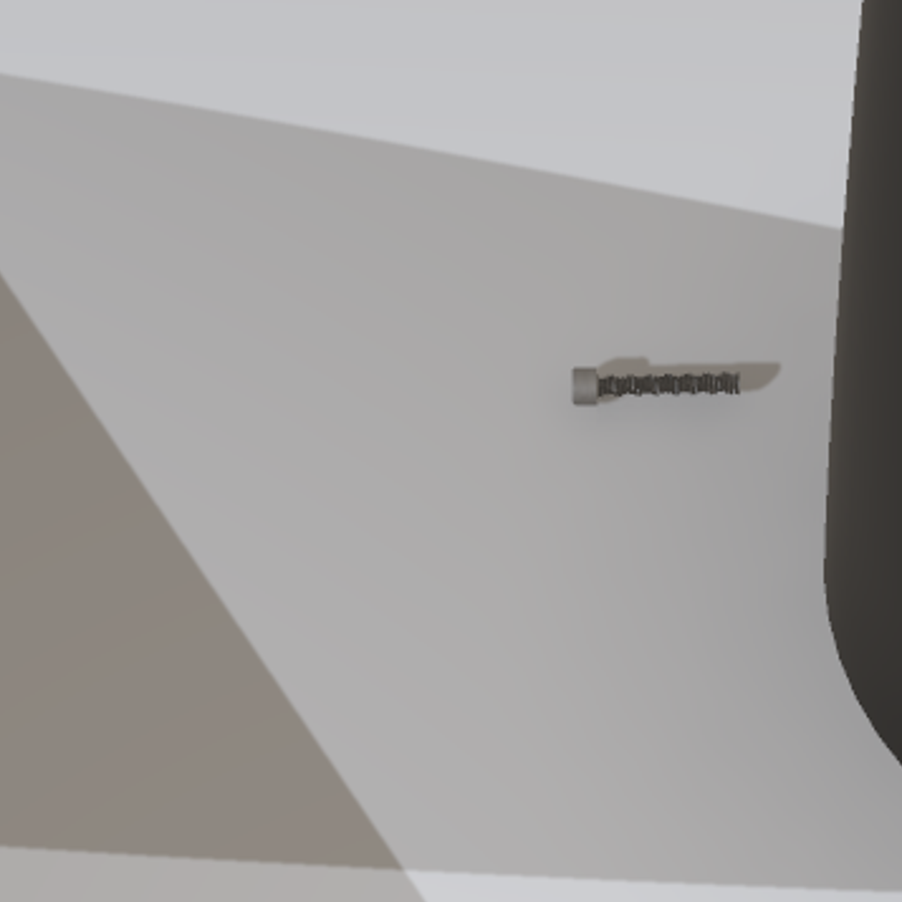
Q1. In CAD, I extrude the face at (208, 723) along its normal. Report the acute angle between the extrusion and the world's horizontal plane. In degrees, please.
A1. 90

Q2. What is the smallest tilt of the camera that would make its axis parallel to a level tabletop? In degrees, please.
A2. 60

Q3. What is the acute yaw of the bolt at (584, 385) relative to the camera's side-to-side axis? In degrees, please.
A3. 1

